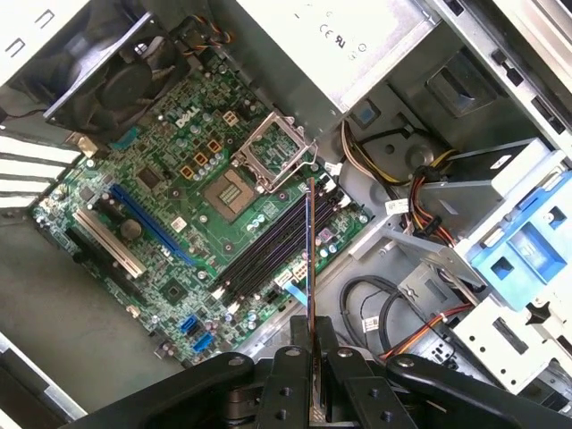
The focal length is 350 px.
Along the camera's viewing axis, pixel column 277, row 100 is 0.324 meters out.
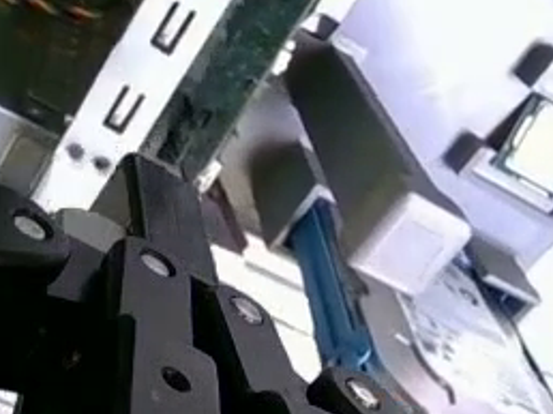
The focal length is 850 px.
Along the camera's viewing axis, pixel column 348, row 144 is 0.311 meters out.
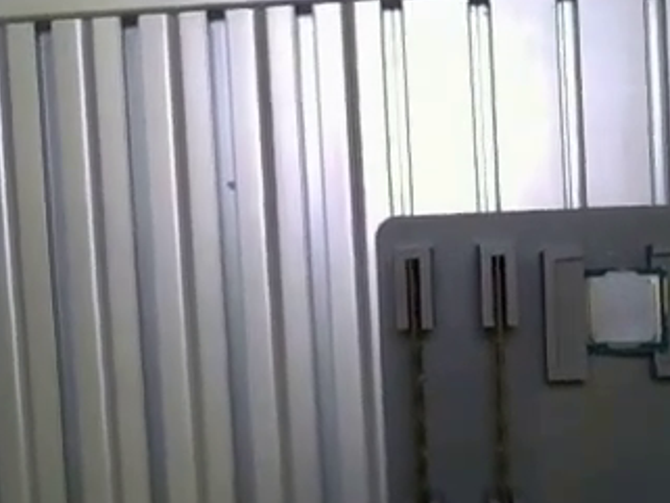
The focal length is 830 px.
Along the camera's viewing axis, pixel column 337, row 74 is 0.379 meters out.
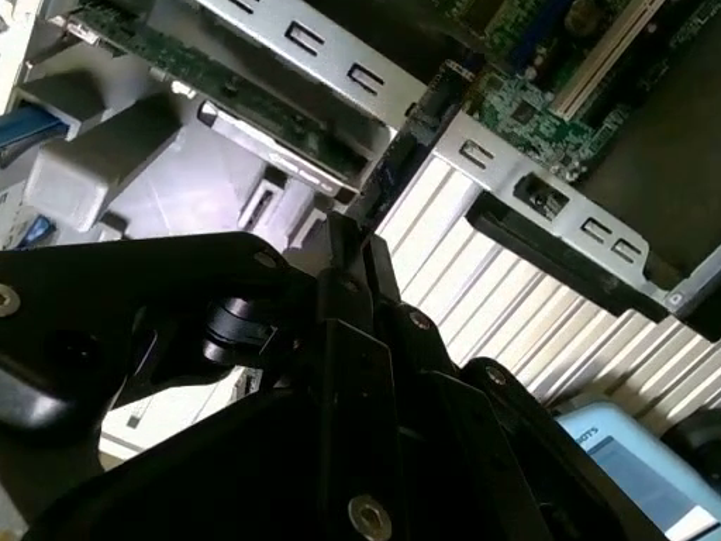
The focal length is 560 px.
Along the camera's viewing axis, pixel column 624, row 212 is 0.311 meters out.
